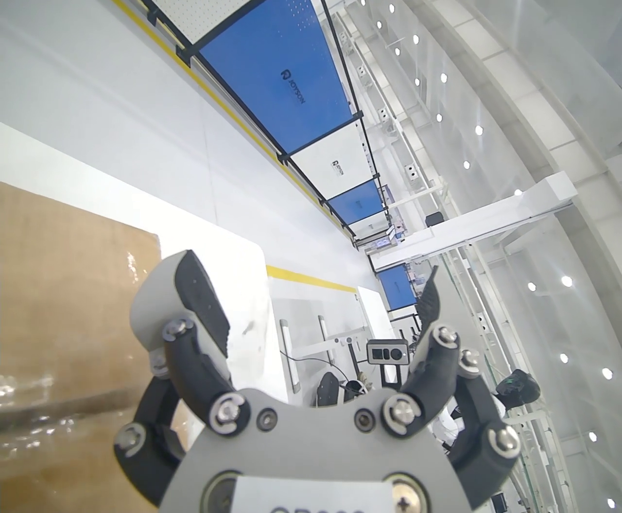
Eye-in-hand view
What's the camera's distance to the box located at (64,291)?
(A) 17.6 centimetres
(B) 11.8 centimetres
B
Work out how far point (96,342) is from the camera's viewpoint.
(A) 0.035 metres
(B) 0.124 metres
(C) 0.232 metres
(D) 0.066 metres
B
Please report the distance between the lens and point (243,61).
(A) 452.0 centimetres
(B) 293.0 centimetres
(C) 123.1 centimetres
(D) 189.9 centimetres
D
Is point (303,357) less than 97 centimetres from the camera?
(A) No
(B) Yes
A
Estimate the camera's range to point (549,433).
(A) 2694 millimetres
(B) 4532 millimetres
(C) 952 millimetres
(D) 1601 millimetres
B
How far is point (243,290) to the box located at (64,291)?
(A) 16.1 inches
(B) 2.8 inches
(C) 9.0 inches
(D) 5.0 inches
A
